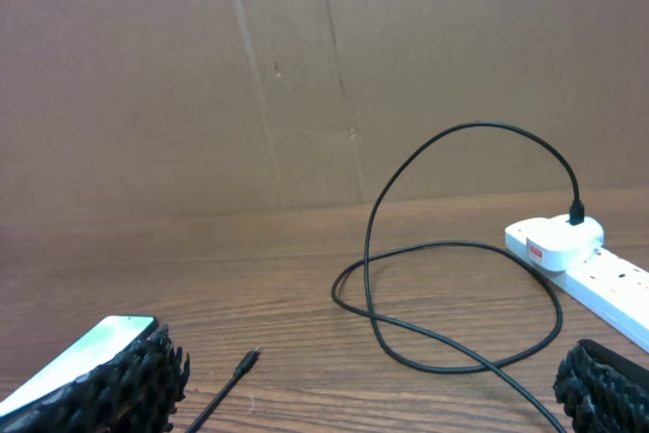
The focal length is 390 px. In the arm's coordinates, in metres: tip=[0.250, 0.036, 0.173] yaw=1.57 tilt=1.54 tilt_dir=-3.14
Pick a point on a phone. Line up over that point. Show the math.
Phone: pixel (118, 330)
Going straight down, the gripper lands: below the picture
Error right in the picture ≈ -0.321 m
Error up in the picture ≈ 0.254 m
Picture right, in the arm's axes = (cos(yaw), sin(yaw)) = (cos(1.57), sin(1.57)) = (0.001, 1.000)
Picture up, in the arm's axes = (-sin(yaw), cos(yaw)) = (-1.000, 0.001)
Move = error right · picture right + error up · picture up = -0.321 · (0.001, 1.000) + 0.254 · (-1.000, 0.001) = (-0.254, -0.321) m
Goal = tip + move = (0.250, 0.036) + (-0.254, -0.321) = (-0.004, -0.285) m
Length of the move = √((-0.254)² + (-0.321)²) = 0.409 m
Lined up before moving (within 0.02 m)? 0.409 ≥ 0.02, so no
